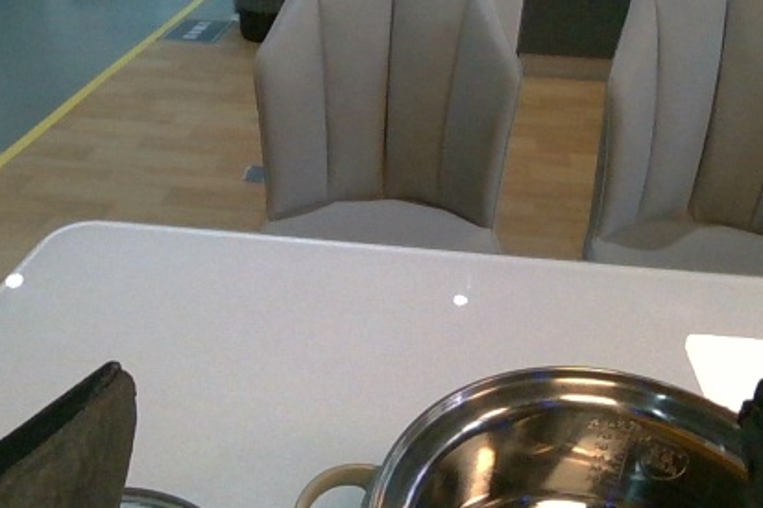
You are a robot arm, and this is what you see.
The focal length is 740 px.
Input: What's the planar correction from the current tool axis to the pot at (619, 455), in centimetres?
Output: Right 13.2 centimetres, then down 24.0 centimetres
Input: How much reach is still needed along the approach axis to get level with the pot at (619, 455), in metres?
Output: 0.216 metres
